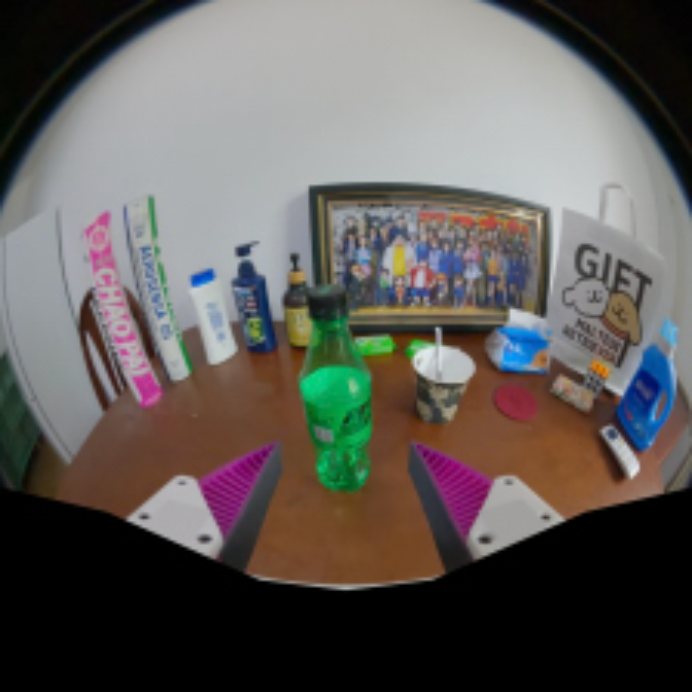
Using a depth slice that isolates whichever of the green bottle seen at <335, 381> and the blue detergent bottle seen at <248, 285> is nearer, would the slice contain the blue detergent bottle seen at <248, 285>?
no
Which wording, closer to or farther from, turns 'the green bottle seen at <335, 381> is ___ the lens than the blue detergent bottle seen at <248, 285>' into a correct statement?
closer to
